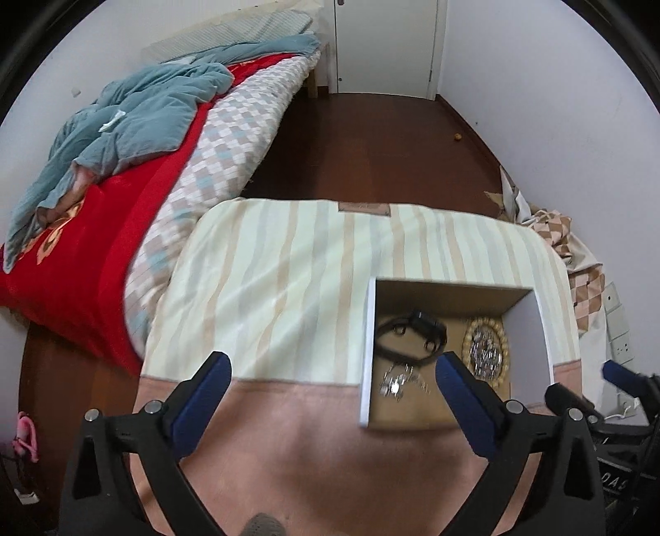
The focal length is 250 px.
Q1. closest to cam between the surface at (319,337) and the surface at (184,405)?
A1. The surface at (184,405)

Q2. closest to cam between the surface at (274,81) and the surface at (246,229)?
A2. The surface at (246,229)

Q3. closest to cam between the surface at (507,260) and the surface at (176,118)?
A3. The surface at (507,260)

